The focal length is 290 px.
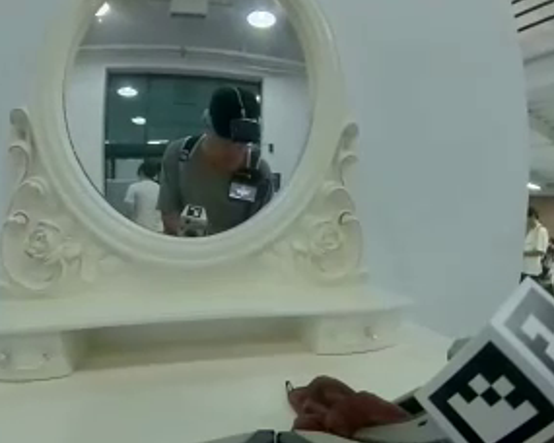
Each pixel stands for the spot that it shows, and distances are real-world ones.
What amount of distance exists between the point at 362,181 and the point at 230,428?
0.512 metres

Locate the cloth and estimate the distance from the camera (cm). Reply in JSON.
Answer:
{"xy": [333, 407], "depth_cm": 24.2}

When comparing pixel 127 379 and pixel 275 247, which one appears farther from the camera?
pixel 275 247

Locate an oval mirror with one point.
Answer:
(187, 119)

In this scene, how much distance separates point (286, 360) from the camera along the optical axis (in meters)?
0.431

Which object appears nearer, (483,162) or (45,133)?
(45,133)

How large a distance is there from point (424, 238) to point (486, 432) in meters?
0.623

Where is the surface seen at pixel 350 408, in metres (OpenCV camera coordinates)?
(0.070, 0.169, 0.229)

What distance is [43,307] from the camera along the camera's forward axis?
14.55 inches

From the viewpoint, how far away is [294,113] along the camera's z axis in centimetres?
56.6

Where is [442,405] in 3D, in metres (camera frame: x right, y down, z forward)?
(0.091, 0.094, 0.125)

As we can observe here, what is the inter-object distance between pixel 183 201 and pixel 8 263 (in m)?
0.319

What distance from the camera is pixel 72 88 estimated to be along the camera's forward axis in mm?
423

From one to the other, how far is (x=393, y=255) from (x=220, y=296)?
0.398 m

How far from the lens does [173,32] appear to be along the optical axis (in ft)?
1.674

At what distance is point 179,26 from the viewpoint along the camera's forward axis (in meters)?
0.513

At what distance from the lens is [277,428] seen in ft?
0.886

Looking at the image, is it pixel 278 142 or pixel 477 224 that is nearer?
pixel 278 142

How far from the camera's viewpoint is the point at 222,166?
52.2cm
